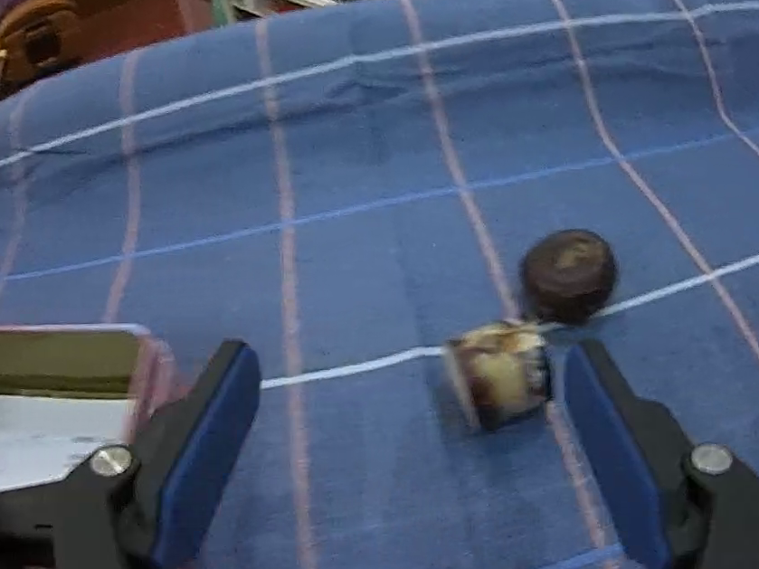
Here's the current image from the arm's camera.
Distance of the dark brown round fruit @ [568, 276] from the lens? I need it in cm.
20.2

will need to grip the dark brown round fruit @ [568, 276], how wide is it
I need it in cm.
4.0

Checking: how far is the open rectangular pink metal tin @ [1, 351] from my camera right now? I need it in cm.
17.7

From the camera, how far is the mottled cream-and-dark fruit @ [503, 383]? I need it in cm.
16.2

